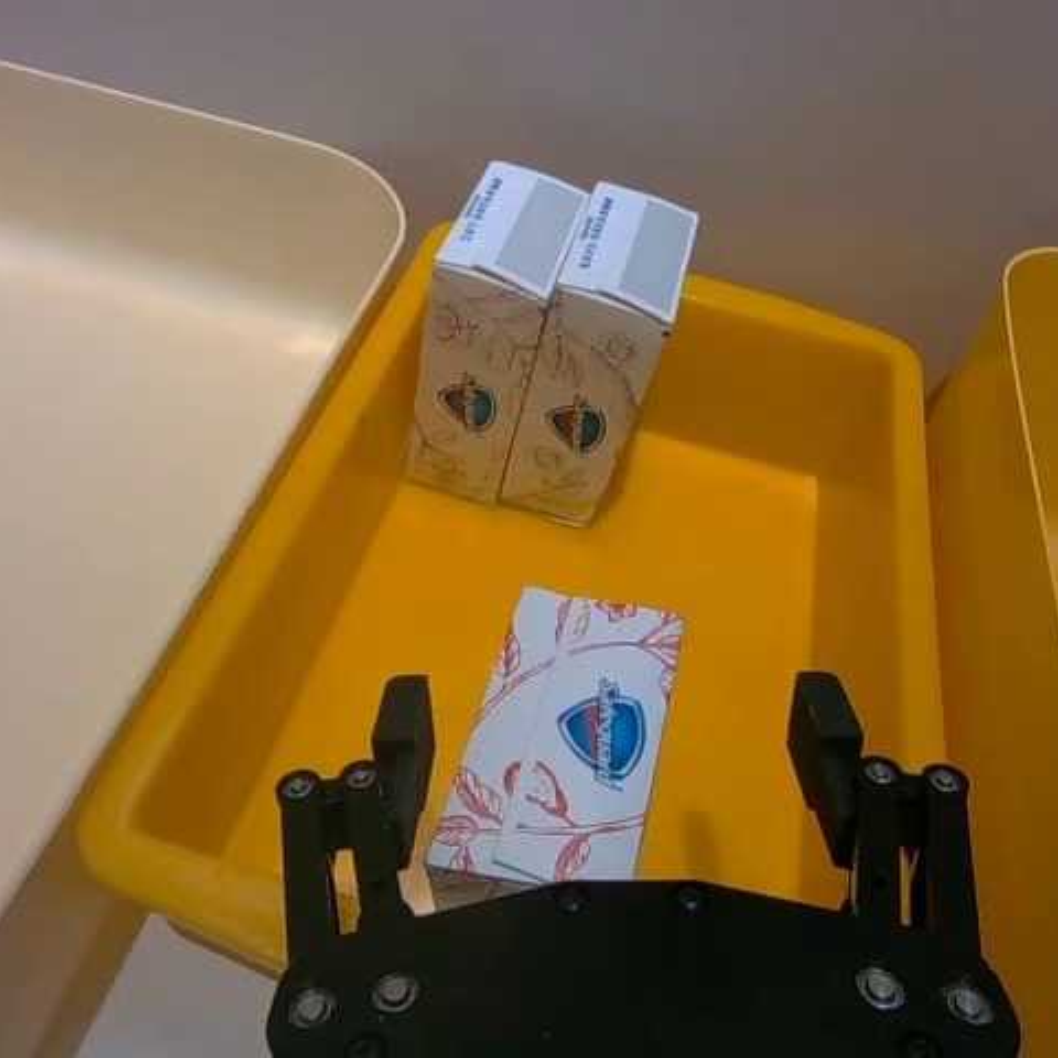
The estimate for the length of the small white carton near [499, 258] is 11.0 cm.
